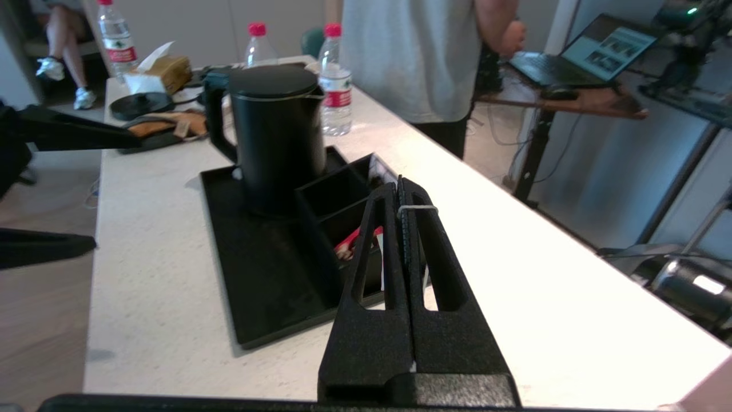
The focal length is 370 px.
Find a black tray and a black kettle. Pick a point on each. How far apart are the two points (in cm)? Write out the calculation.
Black tray: pixel (283, 290), depth ≈ 44.7 cm
Black kettle: pixel (275, 92), depth ≈ 46.2 cm
Gap across the image ≈ 24.4 cm
Depth gap = 46.2 - 44.7 = 1.5 cm
Straight-line distance = sqrt(gap across the image^2 + depth gap^2) = sqrt(24.4^2 + 1.5^2) = 24.4 cm
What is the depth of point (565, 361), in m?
0.38
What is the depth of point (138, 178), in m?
0.64
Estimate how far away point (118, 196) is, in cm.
59.8
